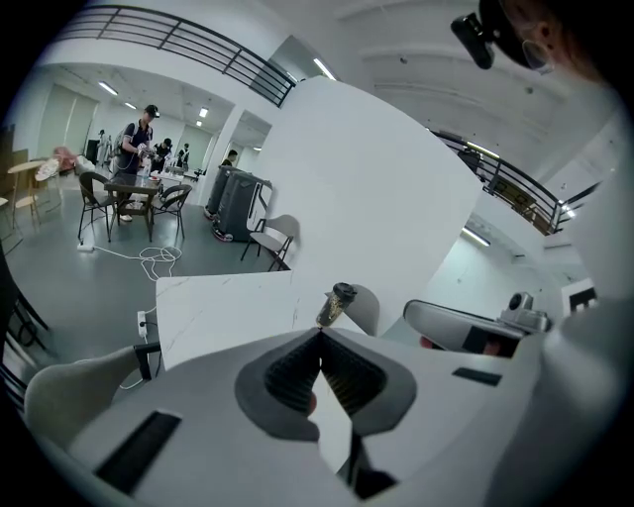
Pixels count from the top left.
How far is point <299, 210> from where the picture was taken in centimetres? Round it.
approx. 207 cm
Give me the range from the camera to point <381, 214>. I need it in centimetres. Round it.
approx. 139 cm
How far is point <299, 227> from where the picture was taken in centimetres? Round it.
approx. 206 cm
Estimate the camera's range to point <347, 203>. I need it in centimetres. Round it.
approx. 162 cm
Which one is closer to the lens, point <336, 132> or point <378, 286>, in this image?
point <378, 286>
